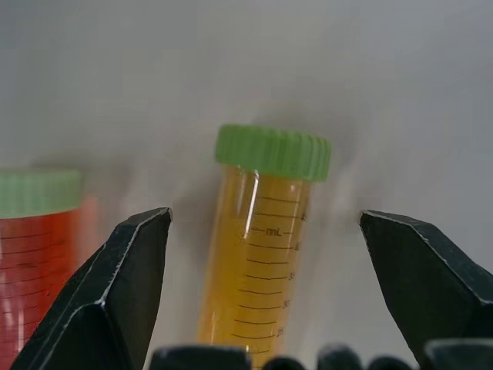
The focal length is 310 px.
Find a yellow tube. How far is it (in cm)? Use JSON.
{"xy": [260, 216], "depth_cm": 9.1}
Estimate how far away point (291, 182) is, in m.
0.091
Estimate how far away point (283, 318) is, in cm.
10.1
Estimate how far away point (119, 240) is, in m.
0.070
